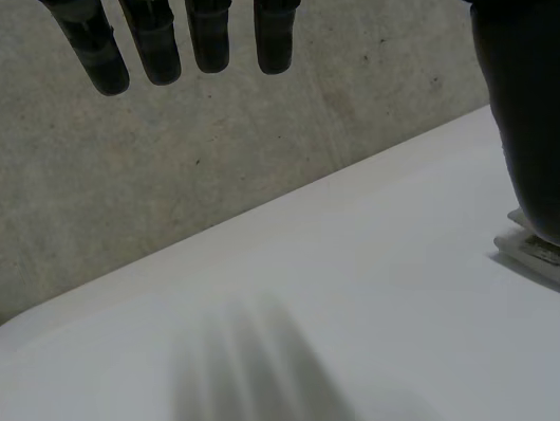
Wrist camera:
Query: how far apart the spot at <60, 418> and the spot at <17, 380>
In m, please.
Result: 0.117 m
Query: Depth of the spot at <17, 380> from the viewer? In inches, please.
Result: 15.2 in
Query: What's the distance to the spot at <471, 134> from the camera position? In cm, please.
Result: 60.3 cm
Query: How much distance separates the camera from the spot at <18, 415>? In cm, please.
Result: 33.3 cm
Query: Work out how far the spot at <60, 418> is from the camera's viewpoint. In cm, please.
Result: 30.5 cm
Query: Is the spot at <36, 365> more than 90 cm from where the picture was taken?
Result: Nope
